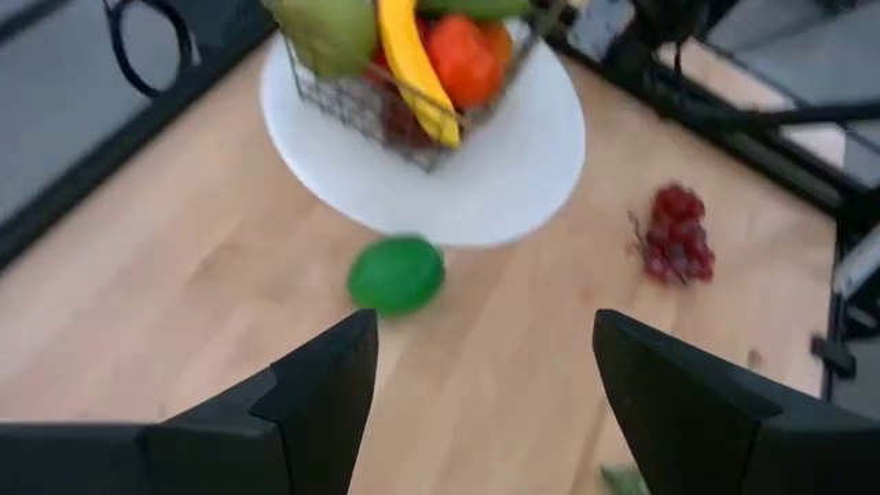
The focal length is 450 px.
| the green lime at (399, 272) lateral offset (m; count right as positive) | -0.047 |
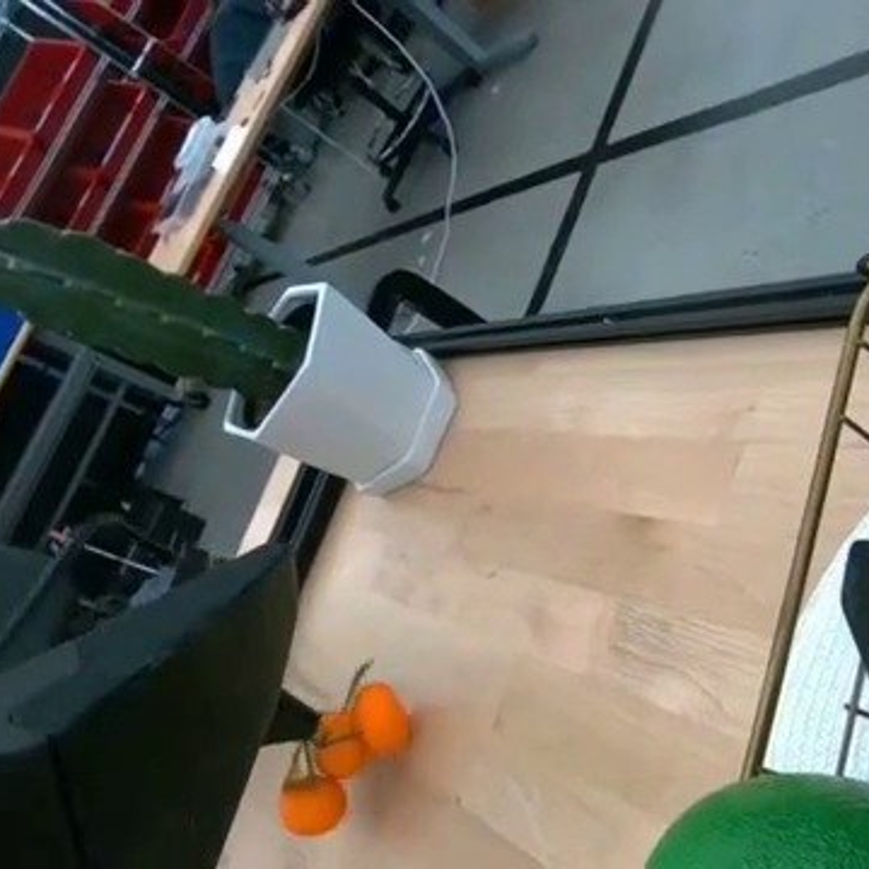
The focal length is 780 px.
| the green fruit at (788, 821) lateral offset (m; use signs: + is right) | +0.048 |
